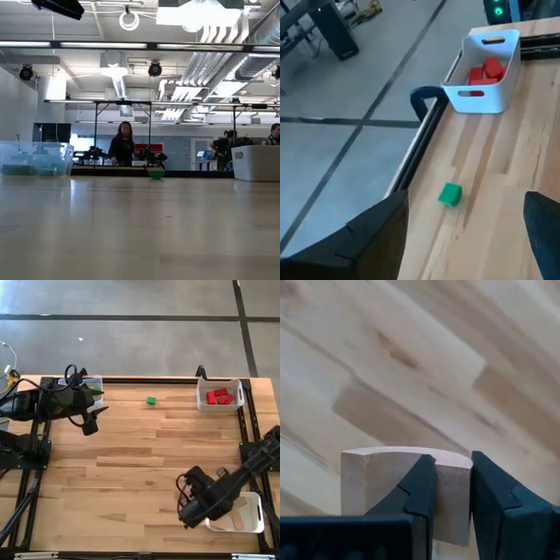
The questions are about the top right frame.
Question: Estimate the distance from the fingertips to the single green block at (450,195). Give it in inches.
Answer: 14.6 in

